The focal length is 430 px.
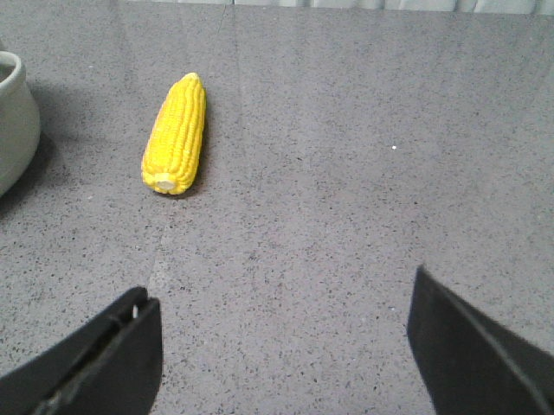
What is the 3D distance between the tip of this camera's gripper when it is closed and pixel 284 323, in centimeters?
22.5

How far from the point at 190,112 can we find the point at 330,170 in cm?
15.7

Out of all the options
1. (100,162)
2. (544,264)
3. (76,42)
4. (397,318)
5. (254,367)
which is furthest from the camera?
(76,42)

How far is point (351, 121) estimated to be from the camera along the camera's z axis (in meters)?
0.501

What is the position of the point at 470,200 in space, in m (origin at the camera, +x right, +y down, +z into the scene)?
(0.192, 0.003, 0.421)

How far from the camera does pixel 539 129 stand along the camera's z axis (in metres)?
0.495

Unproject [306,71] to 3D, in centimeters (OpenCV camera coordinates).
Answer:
(4.4, -16.9, 57.2)

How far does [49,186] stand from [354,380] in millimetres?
335

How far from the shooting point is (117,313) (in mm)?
96

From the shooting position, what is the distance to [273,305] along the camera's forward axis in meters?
0.342

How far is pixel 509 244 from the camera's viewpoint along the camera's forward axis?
386 mm

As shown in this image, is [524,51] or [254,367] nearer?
[254,367]

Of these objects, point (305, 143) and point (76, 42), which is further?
point (76, 42)

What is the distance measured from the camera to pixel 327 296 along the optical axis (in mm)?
348

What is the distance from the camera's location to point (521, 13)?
0.689 m

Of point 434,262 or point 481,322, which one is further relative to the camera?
point 434,262

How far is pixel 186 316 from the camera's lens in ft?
1.100

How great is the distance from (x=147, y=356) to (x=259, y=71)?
0.509 m

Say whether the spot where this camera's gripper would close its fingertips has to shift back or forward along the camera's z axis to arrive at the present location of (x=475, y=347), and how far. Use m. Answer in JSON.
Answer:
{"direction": "back", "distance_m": 0.035}

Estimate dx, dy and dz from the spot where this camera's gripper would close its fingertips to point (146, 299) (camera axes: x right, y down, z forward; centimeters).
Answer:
(-3.4, -0.7, -1.2)

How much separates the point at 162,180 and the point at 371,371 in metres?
0.236

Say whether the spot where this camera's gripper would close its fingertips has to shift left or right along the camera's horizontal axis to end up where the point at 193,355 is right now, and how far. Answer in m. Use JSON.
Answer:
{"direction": "left", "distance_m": 0.062}

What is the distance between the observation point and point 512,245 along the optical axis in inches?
15.16

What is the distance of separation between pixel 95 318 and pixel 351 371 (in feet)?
0.833

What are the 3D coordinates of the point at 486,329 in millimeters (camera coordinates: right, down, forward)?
(42, 26, 85)

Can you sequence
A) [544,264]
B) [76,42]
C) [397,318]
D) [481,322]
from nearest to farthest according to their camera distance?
[481,322] → [397,318] → [544,264] → [76,42]
